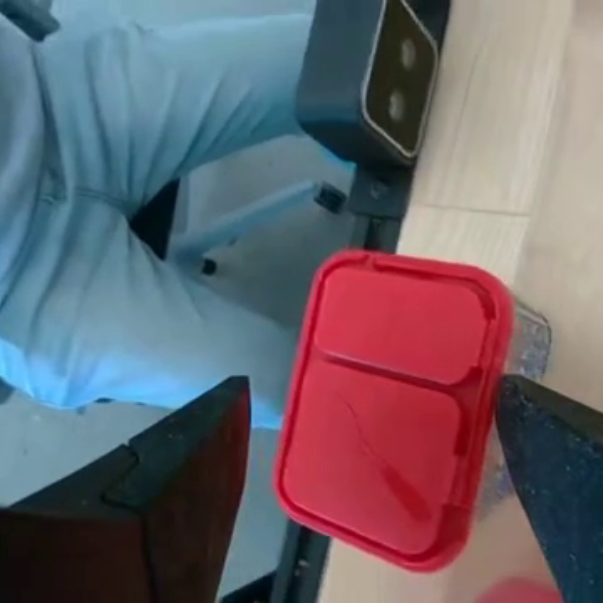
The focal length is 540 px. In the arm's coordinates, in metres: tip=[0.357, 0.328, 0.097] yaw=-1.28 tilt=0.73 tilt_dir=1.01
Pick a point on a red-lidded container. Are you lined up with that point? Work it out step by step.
Red-lidded container: at (394, 402)
Going straight down, the gripper lands at: (386, 395)
Offset right in the picture ≈ 0.002 m
Offset up in the picture ≈ -0.001 m
Picture right, in the arm's axes = (cos(yaw), sin(yaw)) = (cos(-1.28), sin(-1.28)) = (0.287, -0.958)
Picture up, in the arm's axes = (-sin(yaw), cos(yaw)) = (0.958, 0.287)
Move = offset right × picture right + offset up × picture up = 0.002 × (0.287, -0.958) + (-0.001) × (0.958, 0.287) = (0.000, -0.002) m
New position = tip + move = (0.357, 0.328) + (0.000, -0.002) = (0.357, 0.326) m
Length of the move = √(0.000² + (-0.002)²) = 0.002 m
Lined up (within 0.02 m)? 0.002 < 0.02, so yes
